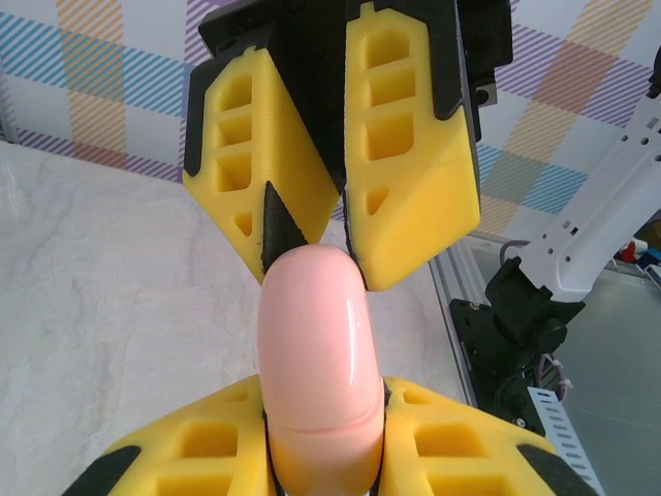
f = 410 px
### From where this photo was taken, how far away is the surface at x=594, y=293?
1. 712 millimetres 2. 168 millimetres 3. 81 millimetres 4. 346 millimetres
1

### I'd like the distance from the camera to the surface at x=109, y=53.
1. 598 millimetres 2. 2795 millimetres 3. 999 millimetres 4. 1671 millimetres
1

### Give the depth of the surface at x=121, y=247 relative to the camera.
1. 504 millimetres 2. 336 millimetres 3. 754 millimetres
1

### Depth reading at the surface at x=523, y=171?
1. 1318 millimetres 2. 704 millimetres
2

### how far is the surface at x=405, y=272 from the surface at x=109, y=53 in real life
1. 160 millimetres 2. 329 millimetres 3. 678 millimetres
3

### Which one's nearer, the surface at x=405, y=272 or the surface at x=28, y=253?
1. the surface at x=405, y=272 2. the surface at x=28, y=253
1

